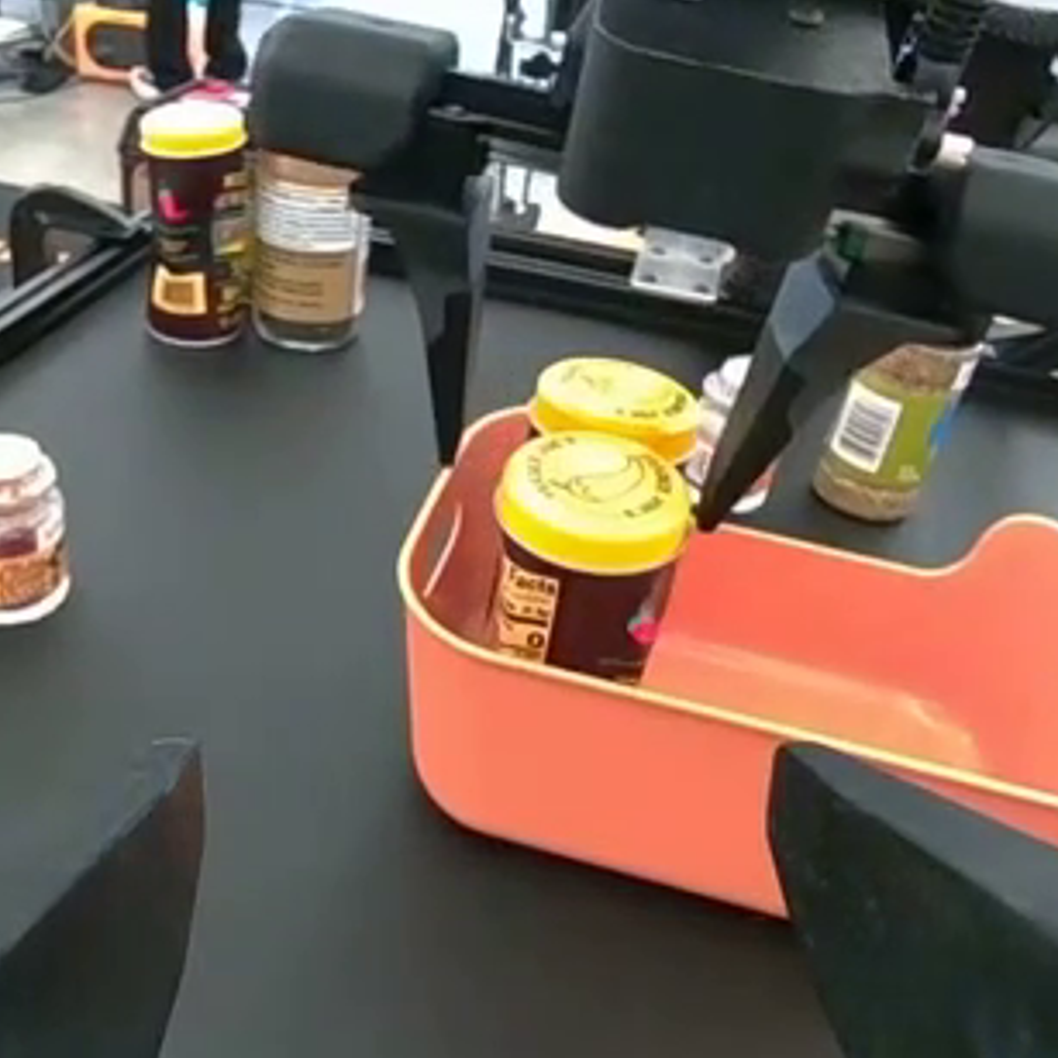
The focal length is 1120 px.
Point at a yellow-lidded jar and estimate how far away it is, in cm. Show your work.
Pixel: (591, 497)
Edges: (501, 530), (671, 573)
Span in the image = sqrt((671 - 501)^2 + (573 - 530)^2) = 175 px
Physical span: about 4.4 cm
Distance = focal length * physical span / span in the image = 1120 * 4.4 / 175 = 28.2 cm
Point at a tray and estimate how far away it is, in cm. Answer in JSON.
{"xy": [973, 670], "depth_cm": 37.5}
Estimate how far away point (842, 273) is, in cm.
25.3
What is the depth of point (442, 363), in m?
0.283
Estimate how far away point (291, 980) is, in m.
0.290
